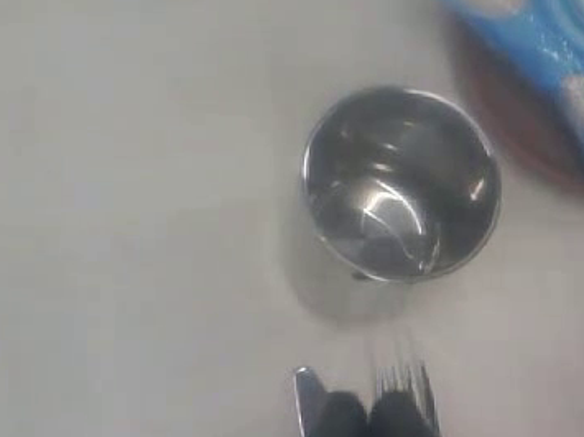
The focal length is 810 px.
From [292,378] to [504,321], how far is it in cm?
9.3

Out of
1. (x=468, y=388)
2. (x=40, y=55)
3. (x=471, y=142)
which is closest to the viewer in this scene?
(x=471, y=142)

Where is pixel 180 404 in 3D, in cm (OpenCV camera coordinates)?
(-4.2, 7.1, 31.0)

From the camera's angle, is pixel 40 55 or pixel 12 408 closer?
pixel 12 408

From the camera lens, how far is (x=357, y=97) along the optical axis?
27.3cm

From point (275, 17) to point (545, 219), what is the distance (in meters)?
0.151

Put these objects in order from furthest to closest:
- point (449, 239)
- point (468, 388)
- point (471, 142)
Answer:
point (468, 388) → point (449, 239) → point (471, 142)

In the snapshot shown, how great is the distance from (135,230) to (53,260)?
0.032 metres

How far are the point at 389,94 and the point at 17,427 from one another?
0.585 feet

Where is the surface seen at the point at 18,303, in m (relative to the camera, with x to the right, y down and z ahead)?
(-0.102, 0.032, 0.317)

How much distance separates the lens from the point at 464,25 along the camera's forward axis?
376 mm

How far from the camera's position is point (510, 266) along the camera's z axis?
0.342 m

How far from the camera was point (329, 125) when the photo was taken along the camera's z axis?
0.894 ft

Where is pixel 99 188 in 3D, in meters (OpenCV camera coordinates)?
(-0.076, -0.012, 0.336)

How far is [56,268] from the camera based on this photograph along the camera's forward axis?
0.323m

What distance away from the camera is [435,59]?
1.220 feet

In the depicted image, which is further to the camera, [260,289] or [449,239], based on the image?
[260,289]

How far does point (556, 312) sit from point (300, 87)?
0.149m

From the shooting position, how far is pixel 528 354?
33.0 cm

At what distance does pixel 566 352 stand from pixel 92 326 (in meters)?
0.192

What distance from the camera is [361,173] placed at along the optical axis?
315mm

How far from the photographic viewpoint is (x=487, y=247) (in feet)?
1.128

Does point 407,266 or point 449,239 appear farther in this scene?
point 407,266
